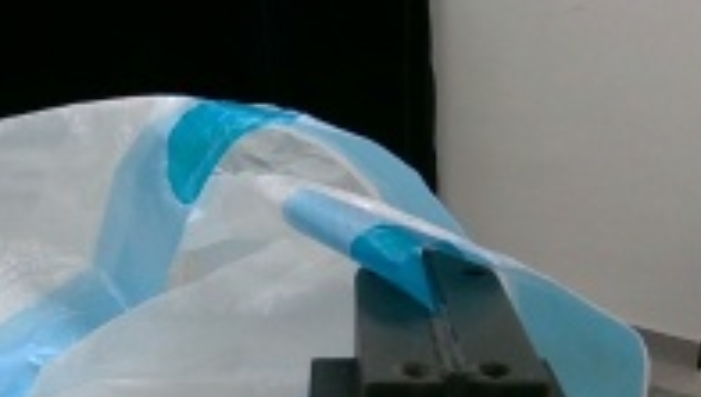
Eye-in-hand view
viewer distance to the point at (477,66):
195 cm.
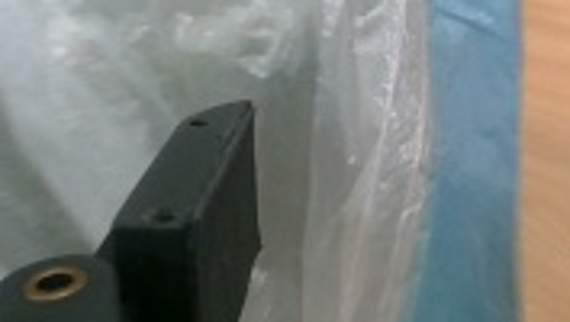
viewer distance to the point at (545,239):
34 cm.
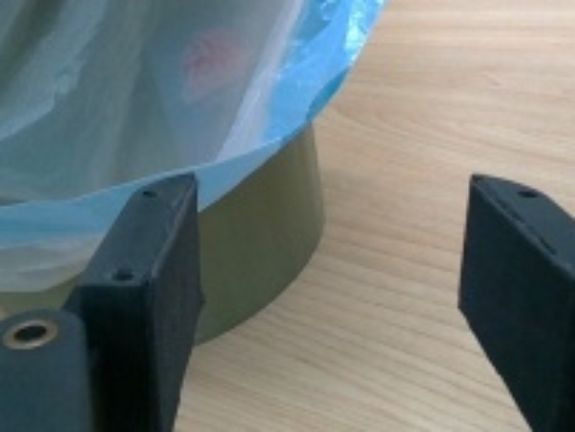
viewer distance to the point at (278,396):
22 cm.
